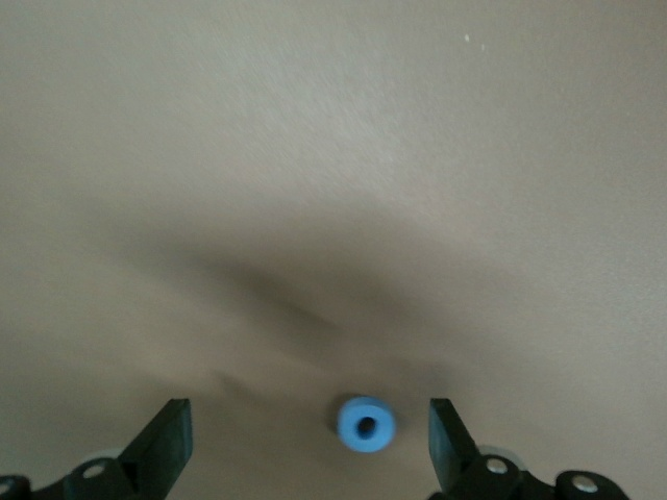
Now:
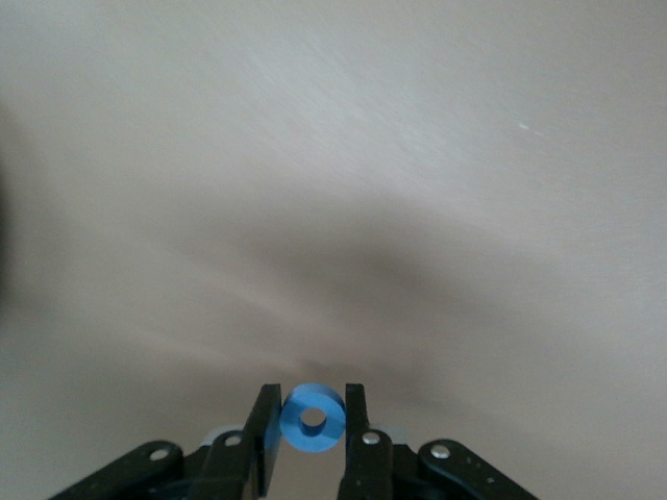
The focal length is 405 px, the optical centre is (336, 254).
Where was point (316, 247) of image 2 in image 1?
[230, 165]
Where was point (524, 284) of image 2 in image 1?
[460, 219]
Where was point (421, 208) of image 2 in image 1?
[350, 126]
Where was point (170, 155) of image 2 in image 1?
[59, 45]
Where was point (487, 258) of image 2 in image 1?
[421, 187]
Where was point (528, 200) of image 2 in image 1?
[467, 124]
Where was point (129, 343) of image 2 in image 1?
[3, 272]
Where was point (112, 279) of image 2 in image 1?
out of view
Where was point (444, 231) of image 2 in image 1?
[375, 154]
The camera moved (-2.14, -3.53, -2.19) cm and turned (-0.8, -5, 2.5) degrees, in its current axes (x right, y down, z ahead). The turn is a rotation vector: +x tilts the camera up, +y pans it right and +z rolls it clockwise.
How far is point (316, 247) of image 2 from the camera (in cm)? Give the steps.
Match in image 1: (230, 165)
Lens distortion: small
Without the rotation = (230, 165) rotated by (0.8, 5, -2.5) degrees = (263, 165)
Shift in y = 165 - 247 = -82 px
Pixels from centre = 165 - 254 = -89 px
Depth = (focal length × move down - pixels from centre × move ahead) / shift = (405 × (-3.53) - (-89) × (-2.19)) / (-82) = (-1429.65 - 194.91) / (-82) = -1624.56 / (-82) = 19.8 cm
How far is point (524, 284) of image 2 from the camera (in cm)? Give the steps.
Match in image 1: (460, 219)
Lens distortion: small
Without the rotation = (460, 219) rotated by (0.8, 5, -2.5) degrees = (498, 206)
Shift in y = 206 - 284 = -78 px
Pixels from centre = 206 - 254 = -48 px
Depth = (focal length × move down - pixels from centre × move ahead) / shift = (405 × (-3.53) - (-48) × (-2.19)) / (-78) = (-1429.65 - 105.12) / (-78) = -1534.77 / (-78) = 19.7 cm
